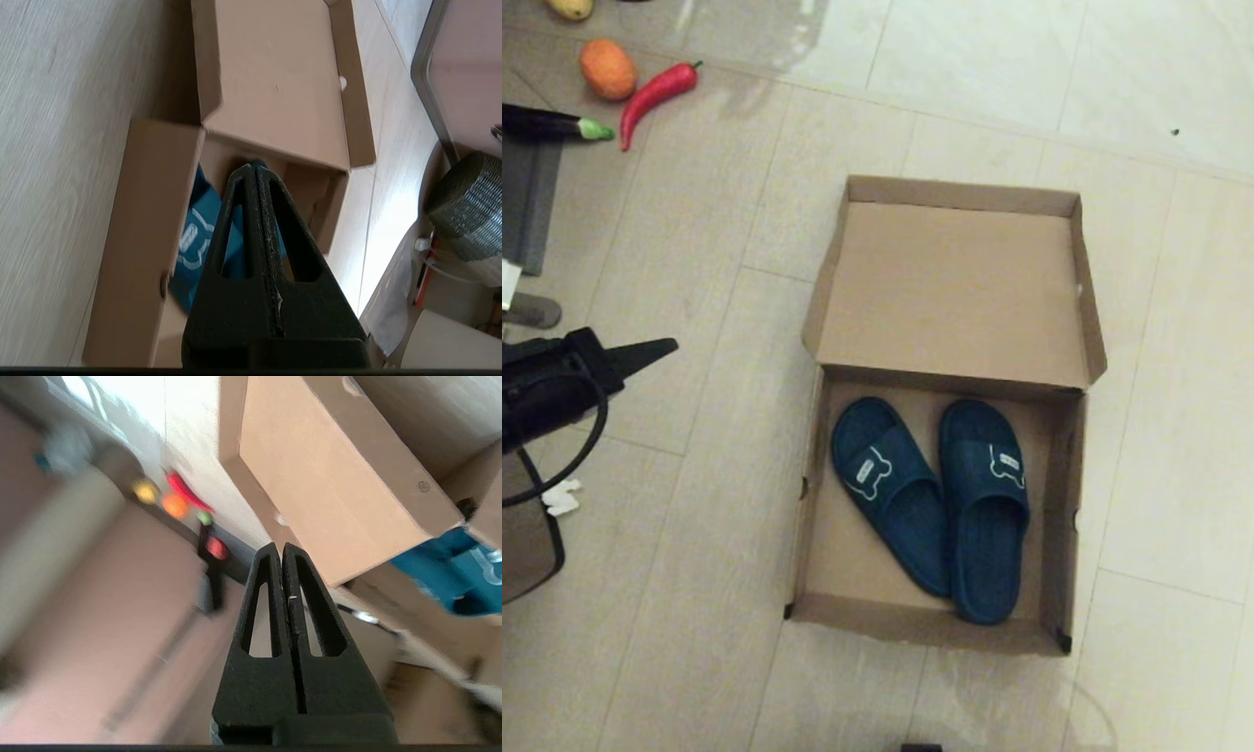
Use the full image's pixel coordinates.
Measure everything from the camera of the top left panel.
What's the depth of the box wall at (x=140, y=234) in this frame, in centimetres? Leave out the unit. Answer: 32.3
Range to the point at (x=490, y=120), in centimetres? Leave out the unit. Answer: 99.2
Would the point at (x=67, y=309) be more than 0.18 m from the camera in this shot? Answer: Yes.
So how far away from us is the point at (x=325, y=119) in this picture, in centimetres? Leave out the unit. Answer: 48.6
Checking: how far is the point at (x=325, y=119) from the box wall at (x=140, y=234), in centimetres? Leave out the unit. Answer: 30.2
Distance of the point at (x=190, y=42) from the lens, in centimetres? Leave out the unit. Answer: 35.6
